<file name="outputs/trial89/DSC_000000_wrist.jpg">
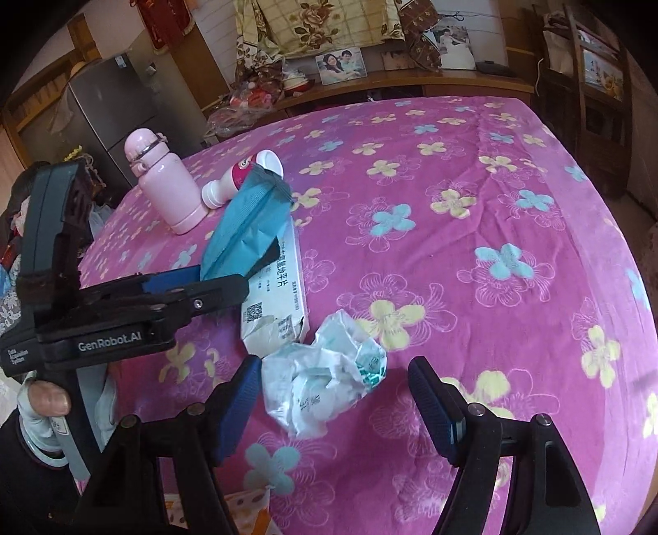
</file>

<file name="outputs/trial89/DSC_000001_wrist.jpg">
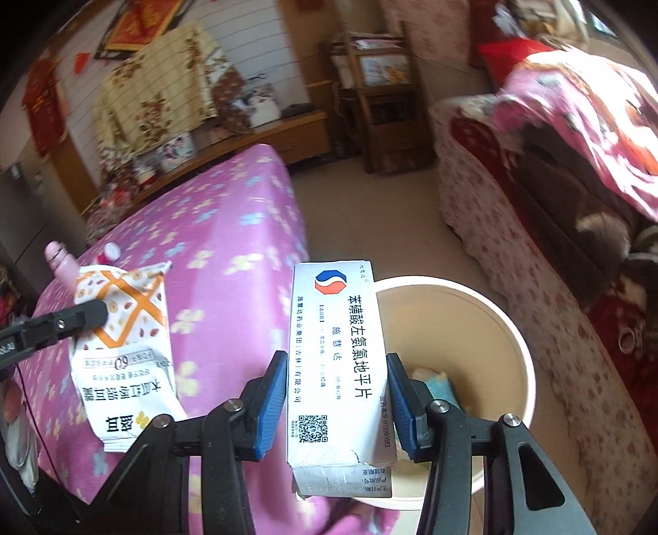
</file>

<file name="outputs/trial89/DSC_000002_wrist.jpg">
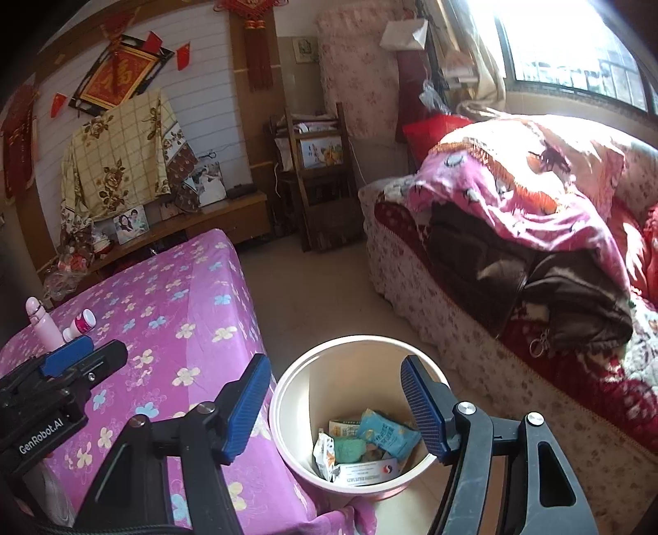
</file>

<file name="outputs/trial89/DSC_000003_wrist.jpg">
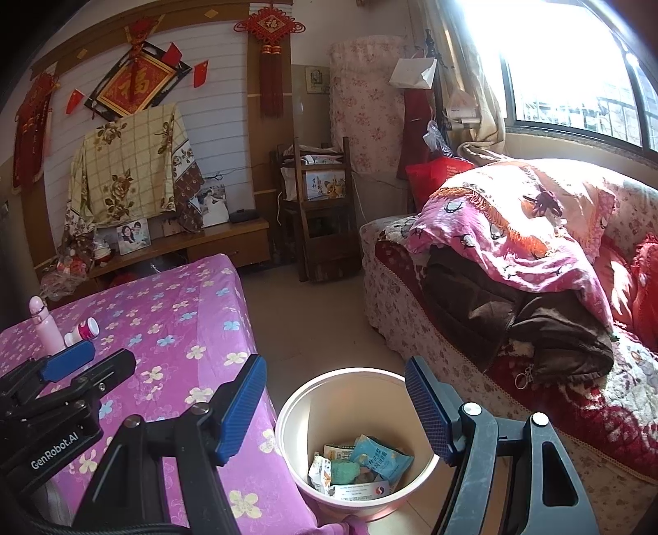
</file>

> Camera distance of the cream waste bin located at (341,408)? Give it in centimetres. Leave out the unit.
48.1
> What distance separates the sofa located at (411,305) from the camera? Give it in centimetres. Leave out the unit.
75.4
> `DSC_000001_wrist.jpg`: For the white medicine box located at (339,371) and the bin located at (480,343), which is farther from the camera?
bin
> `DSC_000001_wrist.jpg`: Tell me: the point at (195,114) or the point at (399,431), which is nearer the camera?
point at (399,431)
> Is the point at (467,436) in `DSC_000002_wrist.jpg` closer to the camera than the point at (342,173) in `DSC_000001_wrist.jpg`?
Yes
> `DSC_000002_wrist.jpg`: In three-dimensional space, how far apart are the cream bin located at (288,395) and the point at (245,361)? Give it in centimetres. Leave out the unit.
10.4
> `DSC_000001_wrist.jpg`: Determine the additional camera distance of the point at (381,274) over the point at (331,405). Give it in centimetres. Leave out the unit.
71.9
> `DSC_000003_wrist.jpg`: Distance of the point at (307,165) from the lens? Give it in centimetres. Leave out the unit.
135.9
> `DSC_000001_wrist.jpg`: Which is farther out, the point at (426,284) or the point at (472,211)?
point at (472,211)
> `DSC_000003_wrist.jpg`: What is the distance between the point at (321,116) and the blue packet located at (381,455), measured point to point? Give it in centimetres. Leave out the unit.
209.3
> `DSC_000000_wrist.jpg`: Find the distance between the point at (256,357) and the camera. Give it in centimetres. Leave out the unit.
11.1
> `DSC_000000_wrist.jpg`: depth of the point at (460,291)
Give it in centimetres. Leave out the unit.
14.1
